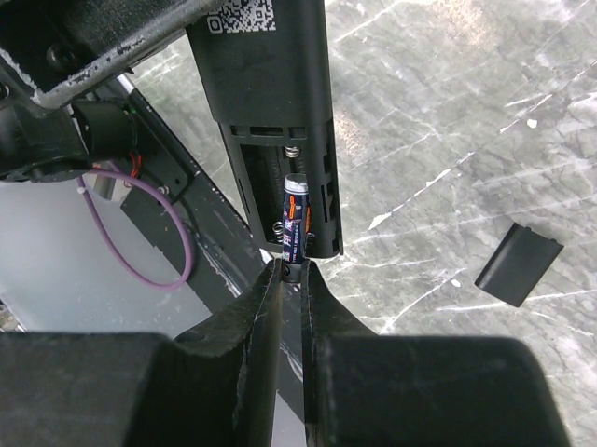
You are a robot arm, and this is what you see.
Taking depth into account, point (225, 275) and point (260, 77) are 0.341 metres apart.
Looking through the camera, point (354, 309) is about 0.370 metres away.
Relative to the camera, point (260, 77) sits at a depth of 0.100 metres.
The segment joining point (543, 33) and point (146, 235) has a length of 0.433 metres.
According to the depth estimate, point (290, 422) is 0.447 metres from the camera.
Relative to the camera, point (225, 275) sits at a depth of 0.417 metres.
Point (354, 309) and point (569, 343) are 0.183 metres apart.
